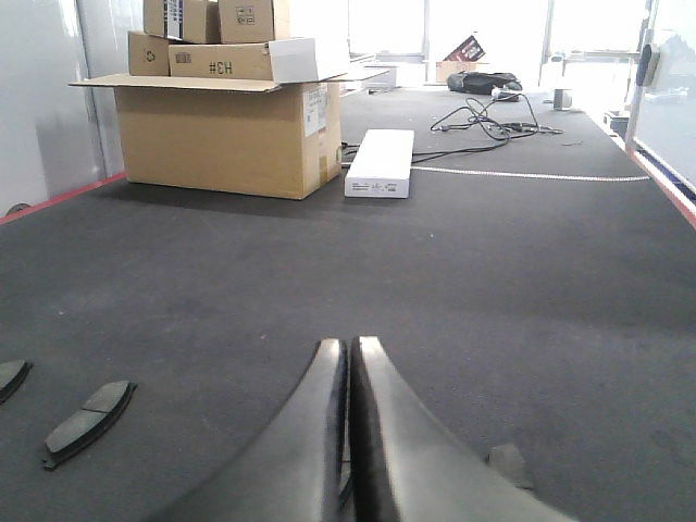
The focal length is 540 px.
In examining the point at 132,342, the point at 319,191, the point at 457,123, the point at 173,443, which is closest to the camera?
the point at 173,443

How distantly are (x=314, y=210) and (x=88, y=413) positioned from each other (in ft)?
2.166

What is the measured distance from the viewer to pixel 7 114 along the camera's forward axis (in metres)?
1.101

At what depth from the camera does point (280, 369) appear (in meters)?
0.587

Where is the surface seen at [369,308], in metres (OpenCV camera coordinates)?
(0.027, 0.087, 0.717)

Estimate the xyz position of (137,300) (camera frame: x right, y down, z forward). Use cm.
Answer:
(-28.9, 7.9, 73.9)

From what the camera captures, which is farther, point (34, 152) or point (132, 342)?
point (34, 152)

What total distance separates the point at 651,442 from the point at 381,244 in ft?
1.729

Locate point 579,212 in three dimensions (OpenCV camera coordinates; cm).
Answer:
(46.5, -6.3, 109.1)

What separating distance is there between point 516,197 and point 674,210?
305mm

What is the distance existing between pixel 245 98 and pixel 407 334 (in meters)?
0.679

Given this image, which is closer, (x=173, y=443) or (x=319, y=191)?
(x=173, y=443)

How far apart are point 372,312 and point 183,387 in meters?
0.257

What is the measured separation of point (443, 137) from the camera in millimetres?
1866

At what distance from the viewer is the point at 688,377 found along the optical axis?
22.49 inches

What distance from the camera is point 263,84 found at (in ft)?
3.416

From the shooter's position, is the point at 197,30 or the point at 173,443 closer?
the point at 173,443

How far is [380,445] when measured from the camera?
0.271ft

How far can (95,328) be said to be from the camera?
66.9 centimetres

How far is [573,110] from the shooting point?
2.410m

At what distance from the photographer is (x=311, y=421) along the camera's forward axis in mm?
89

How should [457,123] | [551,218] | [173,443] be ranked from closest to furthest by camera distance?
1. [173,443]
2. [551,218]
3. [457,123]

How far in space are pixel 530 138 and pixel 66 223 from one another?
1.431 m
